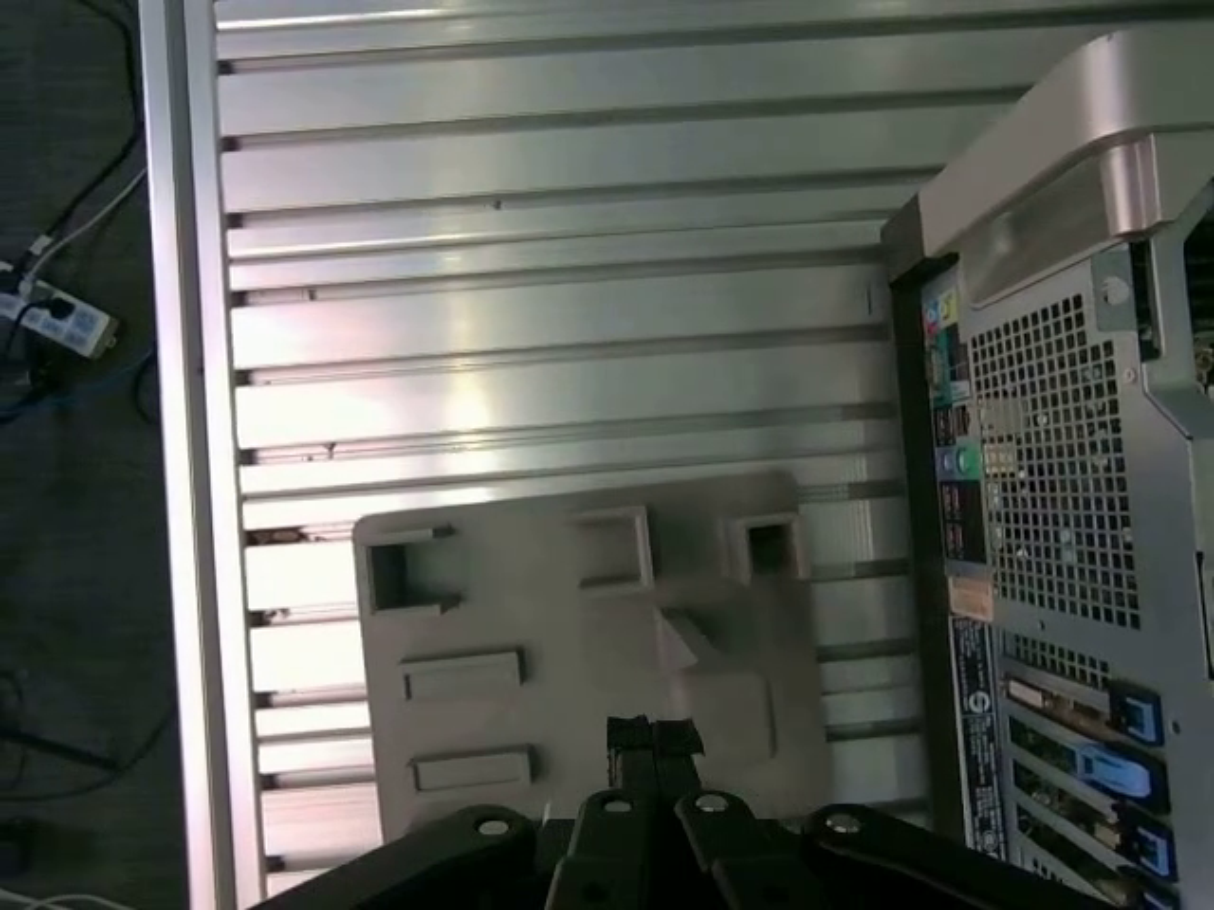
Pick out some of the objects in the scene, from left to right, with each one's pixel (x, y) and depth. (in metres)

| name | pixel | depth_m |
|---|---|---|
| black cable | [65, 215] | 1.214 |
| white power strip | [86, 330] | 1.176 |
| gray plastic board | [501, 641] | 0.360 |

